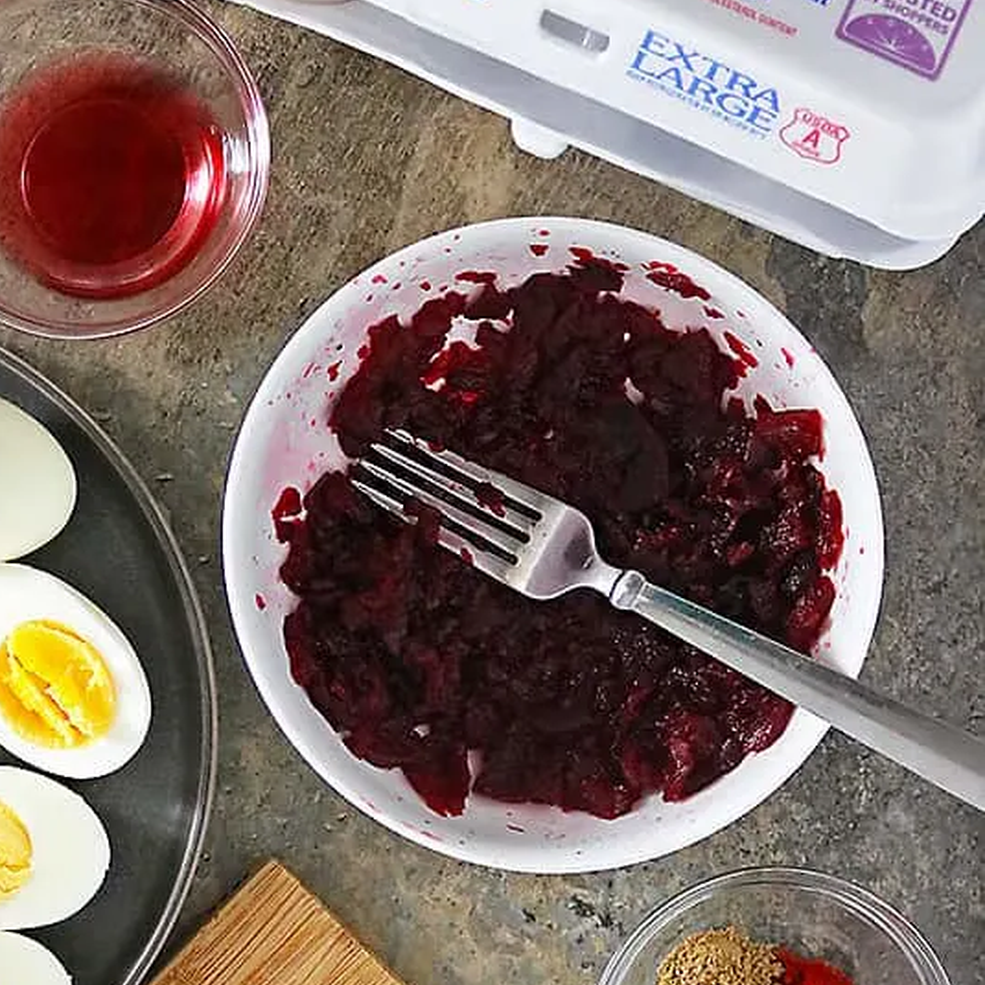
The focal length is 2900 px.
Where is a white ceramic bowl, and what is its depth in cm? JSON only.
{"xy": [315, 448], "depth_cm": 71.3}
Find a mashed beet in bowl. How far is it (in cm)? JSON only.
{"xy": [647, 512], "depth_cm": 70.5}
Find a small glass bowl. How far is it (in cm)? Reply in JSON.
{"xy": [23, 54], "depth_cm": 72.4}
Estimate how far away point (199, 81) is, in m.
0.724
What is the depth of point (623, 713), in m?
0.708
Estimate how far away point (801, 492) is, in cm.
69.7
